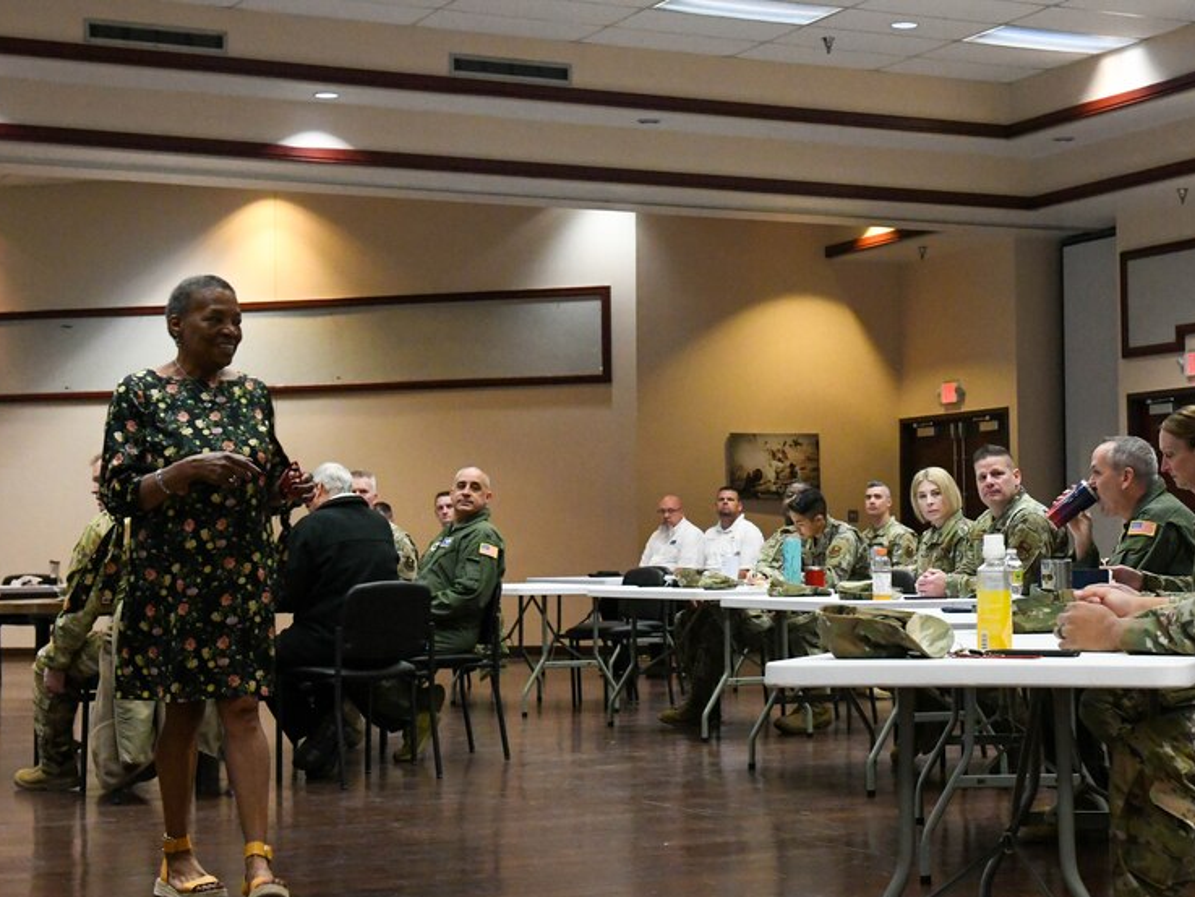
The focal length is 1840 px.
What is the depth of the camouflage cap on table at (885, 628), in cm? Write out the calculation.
Edge pixels: (817, 630), (954, 631)
Real span ≈ 22.9 cm
Span in the image = √((954 − 817)² + (631 − 630)²) = 137 px
Distance from the camera = focal length × real span ÷ span in the image = 1840 × 22.9 ÷ 137 = 307.6 cm
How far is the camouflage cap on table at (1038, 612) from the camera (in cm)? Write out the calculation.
Edge pixels: (1013, 600), (1070, 600)
Real span ≈ 11.4 cm
Span in the image = 1070 − 1013 = 57 px
Distance from the camera = focal length × real span ÷ span in the image = 1840 × 11.4 ÷ 57 = 368.0 cm
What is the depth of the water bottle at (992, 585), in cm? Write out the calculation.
Edge pixels: (992, 533), (996, 651)
Real span ≈ 20.9 cm
Span in the image = √((996 − 992)² + (651 − 533)²) = 118 px
Distance from the camera = focal length × real span ÷ span in the image = 1840 × 20.9 ÷ 118 = 325.9 cm
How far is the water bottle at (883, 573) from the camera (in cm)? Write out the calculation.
Edge pixels: (879, 546), (883, 600)
Real span ≈ 19.8 cm
Span in the image = √((883 − 879)² + (600 − 546)²) = 54 px
Distance from the camera = focal length × real span ÷ span in the image = 1840 × 19.8 ÷ 54 = 674.7 cm
